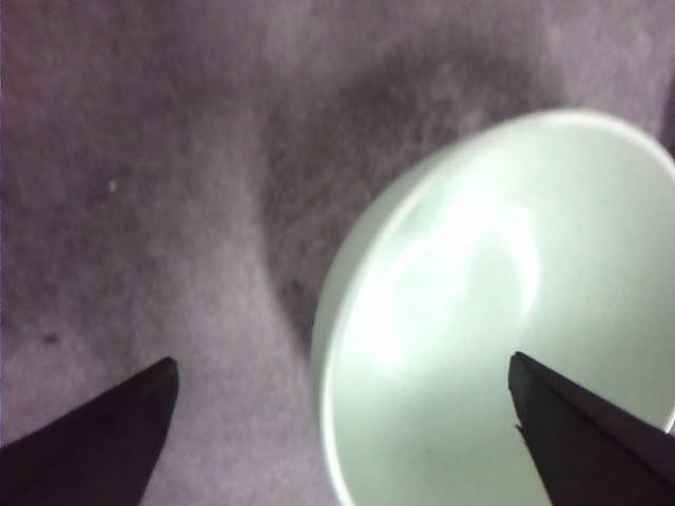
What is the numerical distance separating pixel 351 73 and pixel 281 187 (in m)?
0.04

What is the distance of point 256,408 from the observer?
0.555 ft

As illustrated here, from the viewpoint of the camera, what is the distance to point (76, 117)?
13.3 centimetres

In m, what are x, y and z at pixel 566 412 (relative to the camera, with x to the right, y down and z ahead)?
(0.043, 0.031, 0.093)

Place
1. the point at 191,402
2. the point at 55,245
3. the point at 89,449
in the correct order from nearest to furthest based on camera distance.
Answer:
the point at 89,449 → the point at 55,245 → the point at 191,402

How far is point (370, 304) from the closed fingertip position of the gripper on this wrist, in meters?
0.05

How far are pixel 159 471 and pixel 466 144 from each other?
0.466 feet

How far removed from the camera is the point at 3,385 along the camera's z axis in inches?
5.47

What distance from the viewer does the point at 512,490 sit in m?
0.17

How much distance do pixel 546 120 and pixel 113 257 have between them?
0.423 ft

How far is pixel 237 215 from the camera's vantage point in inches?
6.05

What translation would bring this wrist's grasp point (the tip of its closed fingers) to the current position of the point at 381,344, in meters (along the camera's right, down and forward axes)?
(0.012, 0.004, 0.056)

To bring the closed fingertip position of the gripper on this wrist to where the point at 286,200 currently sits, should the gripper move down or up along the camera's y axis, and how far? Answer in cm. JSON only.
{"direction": "up", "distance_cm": 4.7}

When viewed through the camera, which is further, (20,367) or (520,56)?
(520,56)

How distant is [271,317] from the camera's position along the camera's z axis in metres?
0.17

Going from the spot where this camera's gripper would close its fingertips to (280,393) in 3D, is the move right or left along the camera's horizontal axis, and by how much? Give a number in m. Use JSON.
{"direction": "left", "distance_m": 0.024}

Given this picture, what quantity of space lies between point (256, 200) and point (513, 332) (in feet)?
0.37

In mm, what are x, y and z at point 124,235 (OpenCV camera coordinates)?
(-66, -5, 143)

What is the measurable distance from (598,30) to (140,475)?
0.711ft

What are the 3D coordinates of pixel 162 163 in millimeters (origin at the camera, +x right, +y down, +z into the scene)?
(-54, -27, 143)

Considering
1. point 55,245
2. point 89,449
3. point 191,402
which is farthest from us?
point 191,402

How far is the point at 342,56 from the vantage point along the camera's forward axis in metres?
0.16

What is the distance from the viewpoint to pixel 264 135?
0.15 m

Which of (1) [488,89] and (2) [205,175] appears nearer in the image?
(2) [205,175]

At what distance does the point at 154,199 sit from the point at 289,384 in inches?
3.09

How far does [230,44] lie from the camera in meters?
0.14
